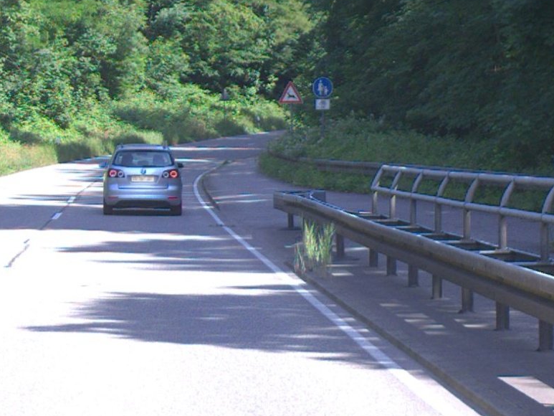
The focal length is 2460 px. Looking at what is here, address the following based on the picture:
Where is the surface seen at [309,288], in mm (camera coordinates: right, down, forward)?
(356, 861, 26467)

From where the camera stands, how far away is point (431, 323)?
20561mm

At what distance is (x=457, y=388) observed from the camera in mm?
16003

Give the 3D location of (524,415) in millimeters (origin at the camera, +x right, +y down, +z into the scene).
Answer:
(1373, 1147, 13772)

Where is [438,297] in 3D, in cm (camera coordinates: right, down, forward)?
(154, 84, 2355)

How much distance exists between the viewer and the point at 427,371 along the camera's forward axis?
56.4 ft

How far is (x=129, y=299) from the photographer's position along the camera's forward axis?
2464 centimetres

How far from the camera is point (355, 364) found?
17709 mm

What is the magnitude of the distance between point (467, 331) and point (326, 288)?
690 centimetres

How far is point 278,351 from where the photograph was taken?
18685mm

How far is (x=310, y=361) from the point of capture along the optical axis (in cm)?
1794

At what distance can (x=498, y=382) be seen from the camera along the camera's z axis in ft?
51.6

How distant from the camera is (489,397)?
15.0m
